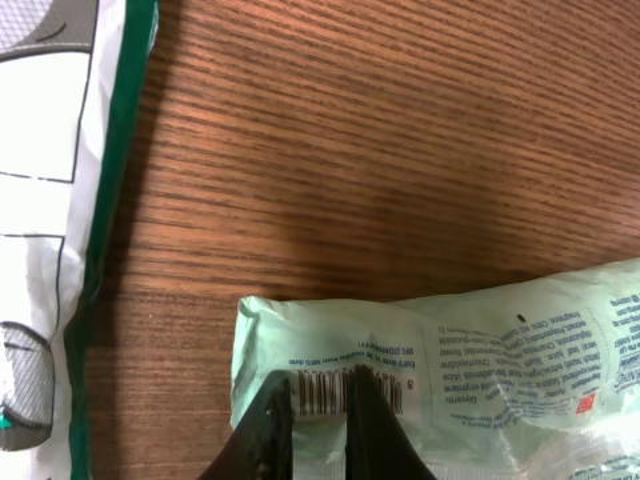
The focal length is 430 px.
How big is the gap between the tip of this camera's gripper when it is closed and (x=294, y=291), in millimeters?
25

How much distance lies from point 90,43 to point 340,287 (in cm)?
7.5

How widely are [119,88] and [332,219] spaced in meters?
0.054

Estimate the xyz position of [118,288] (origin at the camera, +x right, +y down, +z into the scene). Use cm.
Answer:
(-4.4, 1.1, 9.4)

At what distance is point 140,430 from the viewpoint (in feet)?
0.339

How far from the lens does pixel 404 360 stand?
0.108 m

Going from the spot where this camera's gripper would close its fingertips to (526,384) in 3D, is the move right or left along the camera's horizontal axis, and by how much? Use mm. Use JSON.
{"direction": "right", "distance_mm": 57}

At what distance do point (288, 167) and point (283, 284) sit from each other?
29mm

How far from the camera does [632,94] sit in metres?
0.129

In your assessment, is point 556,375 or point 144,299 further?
point 556,375

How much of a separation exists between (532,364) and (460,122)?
6.9 centimetres

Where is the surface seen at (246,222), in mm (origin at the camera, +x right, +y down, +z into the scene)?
(-17, -4, 100)

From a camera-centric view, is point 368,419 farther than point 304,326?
No

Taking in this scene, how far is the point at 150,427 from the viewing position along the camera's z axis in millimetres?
104

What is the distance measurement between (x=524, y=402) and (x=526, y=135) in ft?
0.241

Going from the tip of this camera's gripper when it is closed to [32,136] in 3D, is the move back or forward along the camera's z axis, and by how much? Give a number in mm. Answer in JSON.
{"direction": "back", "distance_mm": 27}

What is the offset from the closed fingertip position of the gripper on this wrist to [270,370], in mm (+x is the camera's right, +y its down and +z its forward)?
(-11, -4, 5)

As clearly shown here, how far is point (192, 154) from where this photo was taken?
0.093m

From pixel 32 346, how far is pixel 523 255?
125 mm

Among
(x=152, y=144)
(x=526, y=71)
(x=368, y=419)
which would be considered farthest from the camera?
(x=526, y=71)

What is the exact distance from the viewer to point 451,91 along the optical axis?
0.357 feet

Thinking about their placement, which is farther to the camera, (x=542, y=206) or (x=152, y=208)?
(x=542, y=206)

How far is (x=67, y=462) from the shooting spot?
0.276ft

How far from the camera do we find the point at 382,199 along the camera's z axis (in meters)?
0.110

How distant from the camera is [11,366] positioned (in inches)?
2.90

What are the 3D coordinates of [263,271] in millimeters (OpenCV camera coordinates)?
(-14, 7, 104)

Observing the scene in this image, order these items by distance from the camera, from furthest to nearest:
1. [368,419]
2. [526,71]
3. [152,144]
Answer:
[526,71] → [152,144] → [368,419]
